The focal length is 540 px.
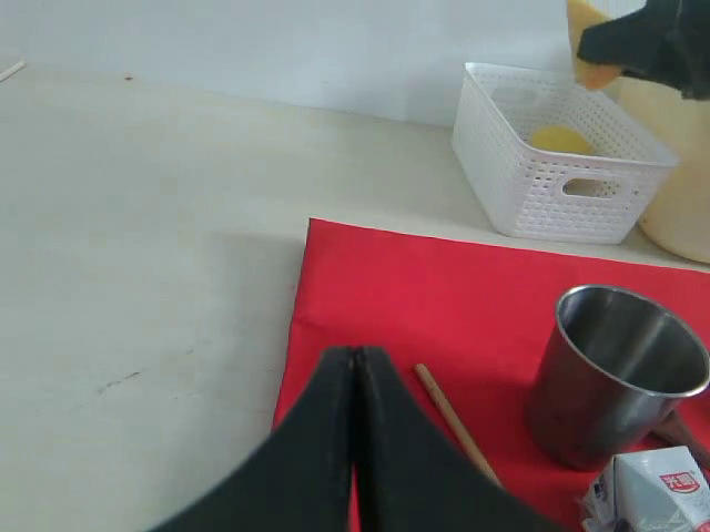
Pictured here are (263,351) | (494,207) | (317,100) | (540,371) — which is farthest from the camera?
(317,100)

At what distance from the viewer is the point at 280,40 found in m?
0.621

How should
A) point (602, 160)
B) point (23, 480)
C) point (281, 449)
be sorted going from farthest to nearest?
point (602, 160), point (23, 480), point (281, 449)

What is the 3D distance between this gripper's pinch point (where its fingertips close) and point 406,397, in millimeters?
28

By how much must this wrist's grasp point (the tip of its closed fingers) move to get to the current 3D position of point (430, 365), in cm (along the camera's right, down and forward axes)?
(4.8, 4.7, 22.8)

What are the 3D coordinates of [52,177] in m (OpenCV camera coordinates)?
(-0.253, -0.054, 0.465)

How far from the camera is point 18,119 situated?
0.538m

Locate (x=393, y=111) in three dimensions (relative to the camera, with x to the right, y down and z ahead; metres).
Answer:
(0.049, -0.159, 0.665)

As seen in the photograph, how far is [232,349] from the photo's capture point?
0.342m

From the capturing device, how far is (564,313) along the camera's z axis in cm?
30.2

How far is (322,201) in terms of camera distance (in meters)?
0.498

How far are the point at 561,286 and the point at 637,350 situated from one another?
113mm

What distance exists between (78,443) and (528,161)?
1.198 ft

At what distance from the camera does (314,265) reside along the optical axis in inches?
15.02

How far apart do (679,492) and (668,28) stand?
0.813 feet

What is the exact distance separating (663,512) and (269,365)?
213 millimetres

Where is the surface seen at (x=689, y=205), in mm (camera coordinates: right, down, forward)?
(301, -32, 494)

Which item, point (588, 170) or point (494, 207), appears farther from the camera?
point (494, 207)

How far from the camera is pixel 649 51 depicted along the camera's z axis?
1.077 ft

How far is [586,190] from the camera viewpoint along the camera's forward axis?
0.472 m

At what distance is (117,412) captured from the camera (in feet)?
0.970

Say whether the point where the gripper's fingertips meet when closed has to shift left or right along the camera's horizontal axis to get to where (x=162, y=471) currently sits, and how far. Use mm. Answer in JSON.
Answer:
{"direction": "left", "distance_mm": 96}

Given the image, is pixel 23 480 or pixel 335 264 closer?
pixel 23 480

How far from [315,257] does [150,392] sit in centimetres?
13.8

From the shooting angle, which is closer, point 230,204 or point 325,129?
point 230,204

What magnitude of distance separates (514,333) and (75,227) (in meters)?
0.332

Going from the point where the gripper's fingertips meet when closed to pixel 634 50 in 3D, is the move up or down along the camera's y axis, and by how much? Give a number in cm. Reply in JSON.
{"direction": "up", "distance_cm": 14.8}
